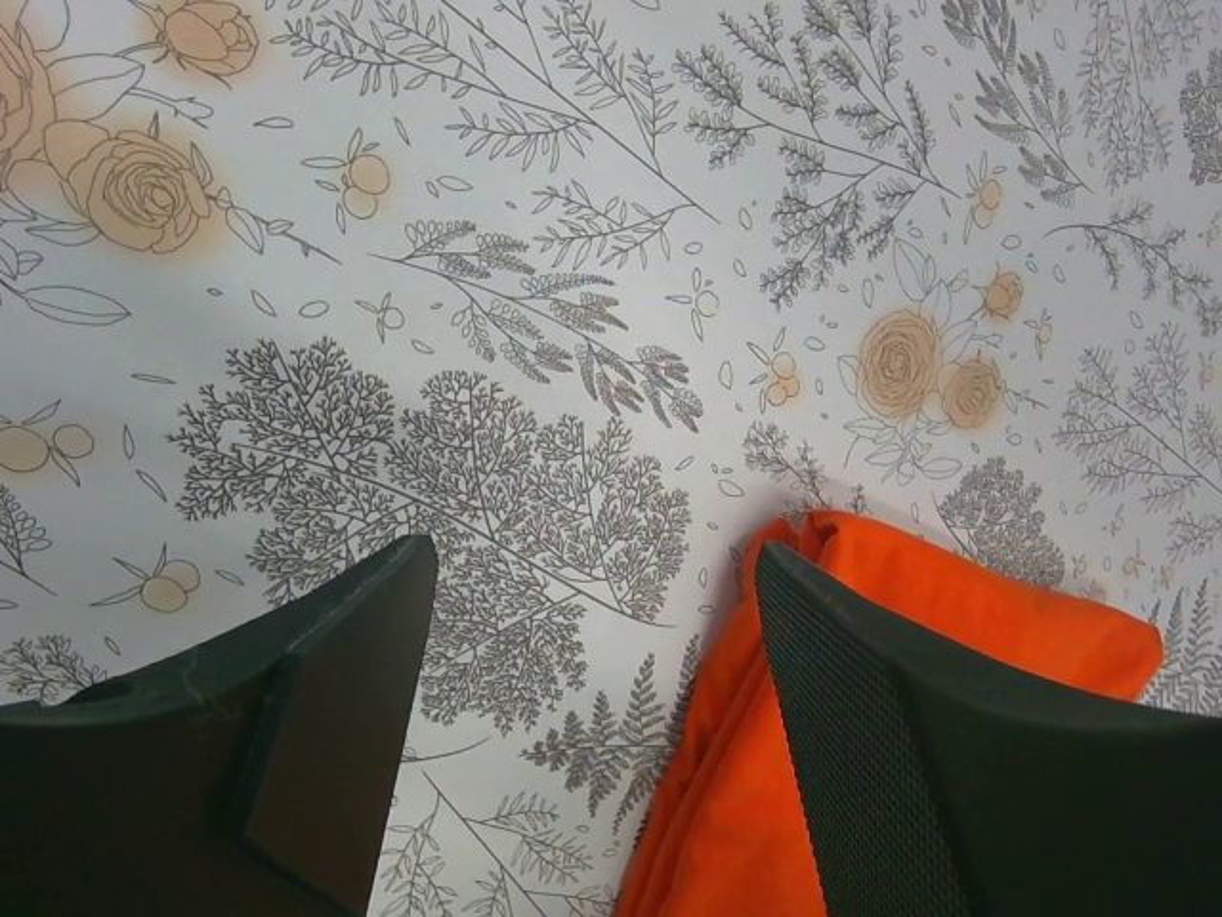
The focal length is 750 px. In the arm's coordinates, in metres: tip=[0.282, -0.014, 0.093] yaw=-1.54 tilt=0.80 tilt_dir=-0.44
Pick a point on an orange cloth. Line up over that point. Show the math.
Orange cloth: at (722, 851)
Where the gripper would land: (480, 481)
Gap right in the picture ≈ 0.076 m
Gap up in the picture ≈ -0.133 m
Picture right, in the arm's axes = (cos(yaw), sin(yaw)) = (cos(-1.54), sin(-1.54)) = (0.031, -1.000)
Picture up, in the arm's axes = (-sin(yaw), cos(yaw)) = (1.000, 0.031)
Move = gap right · picture right + gap up · picture up = 0.076 · (0.031, -1.000) + (-0.133) · (1.000, 0.031) = (-0.131, -0.080) m
Target = tip + move = (0.282, -0.014) + (-0.131, -0.080) = (0.151, -0.094) m
Length of the move = √((-0.131)² + (-0.080)²) = 0.153 m
Lined up before the move (within 0.02 m)? 0.153 ≥ 0.02, so no
